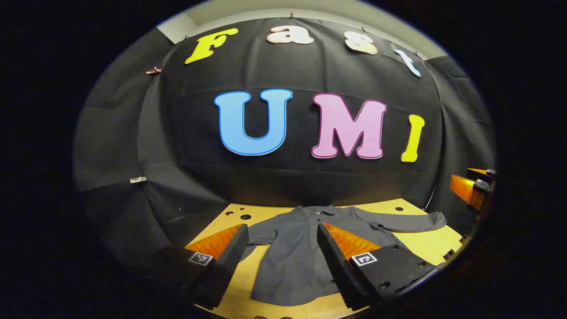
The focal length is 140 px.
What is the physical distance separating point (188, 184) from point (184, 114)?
0.419 m

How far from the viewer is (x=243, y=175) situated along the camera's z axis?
25.32 inches

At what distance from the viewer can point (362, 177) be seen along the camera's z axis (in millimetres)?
616

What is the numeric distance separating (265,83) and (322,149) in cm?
39.7

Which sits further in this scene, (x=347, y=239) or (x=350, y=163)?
(x=350, y=163)

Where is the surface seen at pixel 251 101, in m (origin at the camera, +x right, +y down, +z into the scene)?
(-0.131, -0.290, 0.522)

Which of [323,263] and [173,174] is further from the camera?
[173,174]

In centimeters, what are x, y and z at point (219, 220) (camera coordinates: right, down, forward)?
(-30.0, 30.5, 56.4)

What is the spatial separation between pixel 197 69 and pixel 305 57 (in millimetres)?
532

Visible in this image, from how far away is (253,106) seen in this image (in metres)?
0.528

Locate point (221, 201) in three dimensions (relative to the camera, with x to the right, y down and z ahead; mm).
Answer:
(-352, 246, 730)

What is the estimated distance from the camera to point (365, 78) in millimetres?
439

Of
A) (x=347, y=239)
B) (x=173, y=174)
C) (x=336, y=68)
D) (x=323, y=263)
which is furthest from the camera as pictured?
(x=173, y=174)

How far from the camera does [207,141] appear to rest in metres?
0.583

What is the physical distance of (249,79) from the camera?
0.489 m

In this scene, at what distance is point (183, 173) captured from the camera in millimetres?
631

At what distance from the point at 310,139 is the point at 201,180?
0.596m

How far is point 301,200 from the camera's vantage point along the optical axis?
684mm

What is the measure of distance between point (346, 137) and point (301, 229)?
0.460 m

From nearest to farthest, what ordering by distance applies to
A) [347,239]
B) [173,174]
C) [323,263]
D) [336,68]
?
[347,239]
[323,263]
[336,68]
[173,174]

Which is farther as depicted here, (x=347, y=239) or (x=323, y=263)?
(x=323, y=263)

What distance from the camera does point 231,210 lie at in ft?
2.185

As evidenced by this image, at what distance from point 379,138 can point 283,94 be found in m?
0.476
